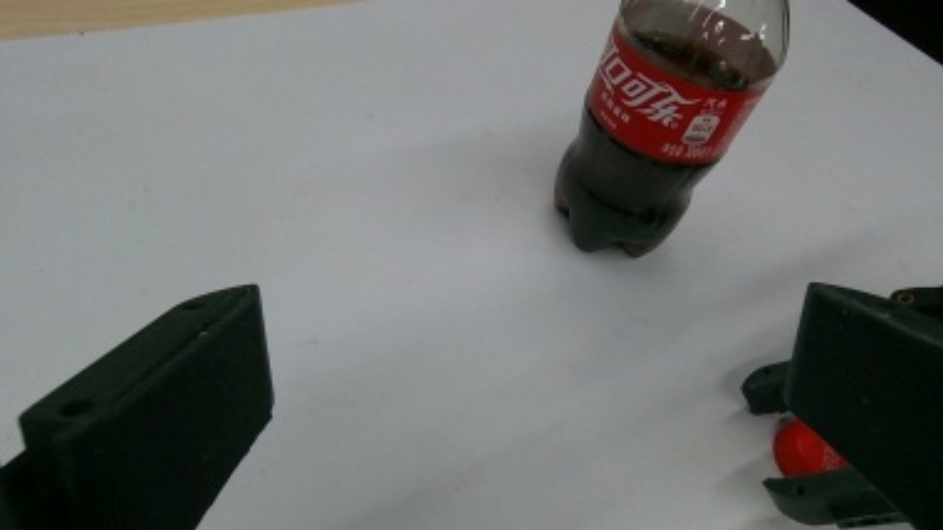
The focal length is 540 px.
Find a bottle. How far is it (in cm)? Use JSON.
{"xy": [694, 53], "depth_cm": 17.9}
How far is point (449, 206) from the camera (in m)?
0.26
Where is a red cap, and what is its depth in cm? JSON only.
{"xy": [803, 454], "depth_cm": 21.1}
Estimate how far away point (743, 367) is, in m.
0.24
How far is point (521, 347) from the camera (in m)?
0.23
